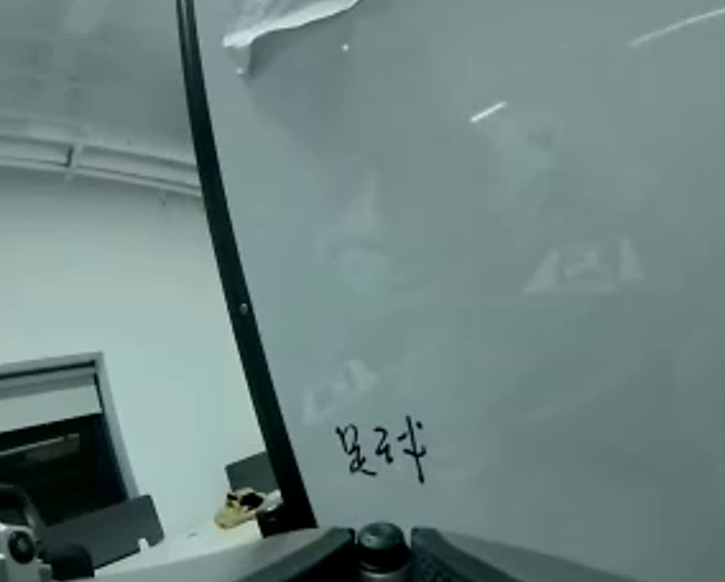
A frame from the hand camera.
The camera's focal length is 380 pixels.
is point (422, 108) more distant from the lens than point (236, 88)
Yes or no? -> no
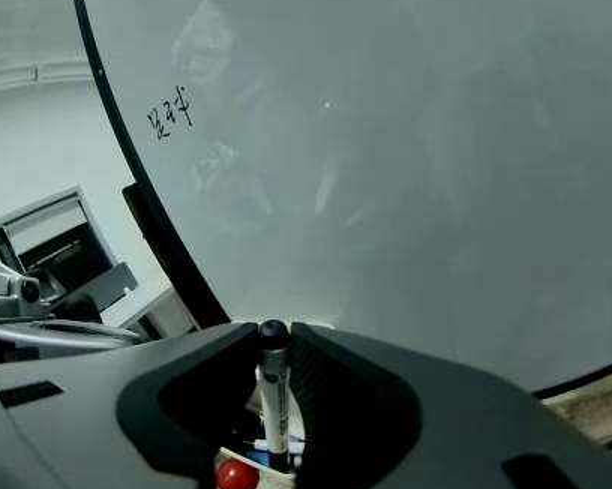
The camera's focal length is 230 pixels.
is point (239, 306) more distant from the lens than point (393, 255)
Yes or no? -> yes
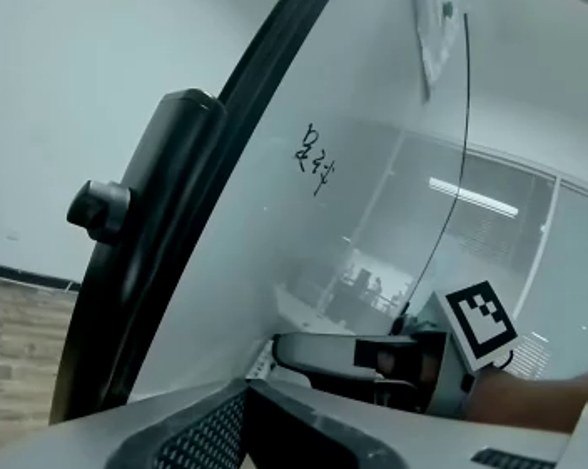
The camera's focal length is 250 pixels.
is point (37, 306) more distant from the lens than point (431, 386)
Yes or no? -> yes
